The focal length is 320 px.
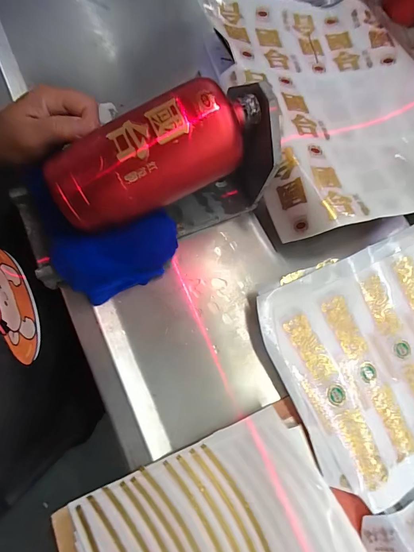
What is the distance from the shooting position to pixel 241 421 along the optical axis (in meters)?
0.306

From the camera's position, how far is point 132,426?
0.309 meters

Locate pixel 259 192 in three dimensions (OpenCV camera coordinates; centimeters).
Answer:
(5.8, -9.1, 34.8)

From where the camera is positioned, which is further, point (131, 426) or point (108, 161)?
point (131, 426)

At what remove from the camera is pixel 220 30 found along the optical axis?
0.349 metres

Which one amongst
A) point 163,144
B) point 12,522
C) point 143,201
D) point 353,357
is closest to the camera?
point 163,144

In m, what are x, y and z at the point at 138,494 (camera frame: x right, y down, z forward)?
(-0.061, 0.196, 0.285)

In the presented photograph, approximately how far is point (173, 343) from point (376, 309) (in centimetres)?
22.1

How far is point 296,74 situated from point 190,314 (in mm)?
303

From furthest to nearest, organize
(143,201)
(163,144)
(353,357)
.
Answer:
(353,357) > (143,201) > (163,144)

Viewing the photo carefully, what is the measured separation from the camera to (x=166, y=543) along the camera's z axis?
0.279 meters

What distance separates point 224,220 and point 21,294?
0.230 m

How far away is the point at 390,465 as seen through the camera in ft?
1.013

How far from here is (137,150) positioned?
246mm

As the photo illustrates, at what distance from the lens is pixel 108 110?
1.048ft

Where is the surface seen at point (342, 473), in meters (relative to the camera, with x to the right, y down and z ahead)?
(0.127, 0.184, 0.297)

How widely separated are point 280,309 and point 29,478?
0.312 m

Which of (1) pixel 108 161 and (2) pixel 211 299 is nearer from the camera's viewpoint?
(1) pixel 108 161

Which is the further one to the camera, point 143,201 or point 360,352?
point 360,352

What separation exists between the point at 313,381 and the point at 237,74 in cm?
33.3

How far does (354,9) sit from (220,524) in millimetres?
595

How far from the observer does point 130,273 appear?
326 millimetres

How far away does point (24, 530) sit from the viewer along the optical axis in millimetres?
808
